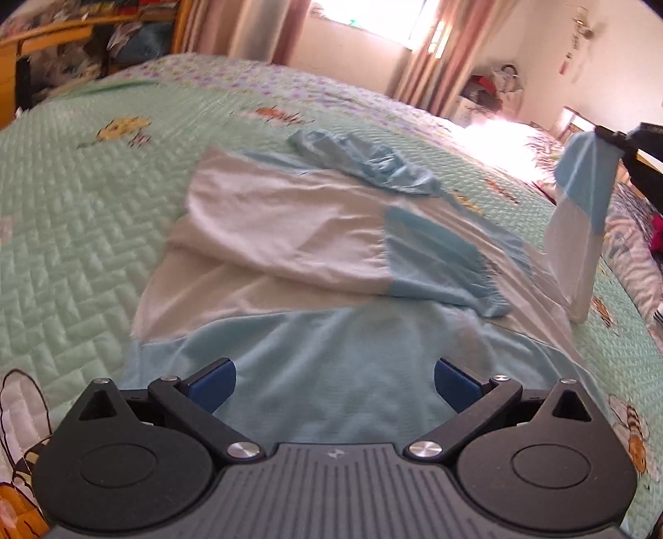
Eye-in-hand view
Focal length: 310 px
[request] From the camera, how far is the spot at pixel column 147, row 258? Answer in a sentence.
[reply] Seen from the camera, the spot at pixel column 147, row 258 lies at a depth of 20.1 centimetres.
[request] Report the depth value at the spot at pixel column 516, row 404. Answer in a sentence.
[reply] Measured from the camera, the spot at pixel column 516, row 404 is 7.9 centimetres away.
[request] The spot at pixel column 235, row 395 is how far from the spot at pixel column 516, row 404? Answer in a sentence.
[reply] The Euclidean distance from the spot at pixel column 516, row 404 to the spot at pixel column 235, row 395 measures 13.0 centimetres.
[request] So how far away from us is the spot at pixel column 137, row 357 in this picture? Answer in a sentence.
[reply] The spot at pixel column 137, row 357 has a depth from the camera of 15.0 centimetres.
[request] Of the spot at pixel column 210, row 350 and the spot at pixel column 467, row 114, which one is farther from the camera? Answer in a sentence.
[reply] Between the spot at pixel column 467, row 114 and the spot at pixel column 210, row 350, the greater distance from the camera belongs to the spot at pixel column 467, row 114.
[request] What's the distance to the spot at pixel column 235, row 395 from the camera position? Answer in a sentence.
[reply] The estimated depth of the spot at pixel column 235, row 395 from the camera is 14.9 centimetres.
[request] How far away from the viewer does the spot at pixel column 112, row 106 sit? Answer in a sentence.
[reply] From where the picture was taken, the spot at pixel column 112, row 106 is about 37.6 centimetres away.
